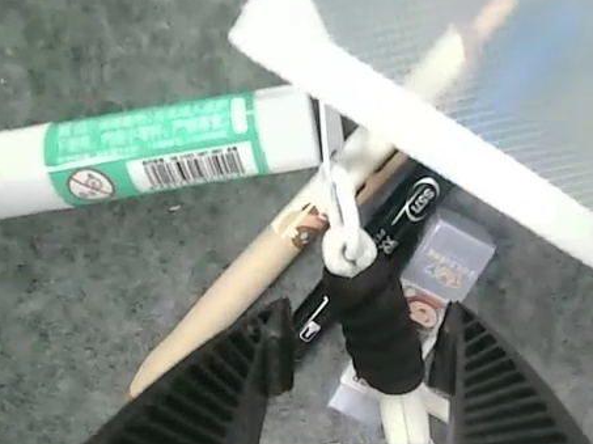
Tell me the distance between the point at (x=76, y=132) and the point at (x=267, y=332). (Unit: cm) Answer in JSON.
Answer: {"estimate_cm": 6.0}
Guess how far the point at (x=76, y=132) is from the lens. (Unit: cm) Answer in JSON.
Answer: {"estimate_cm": 13.3}
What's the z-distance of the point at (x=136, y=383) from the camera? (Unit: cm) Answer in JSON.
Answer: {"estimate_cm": 16.5}
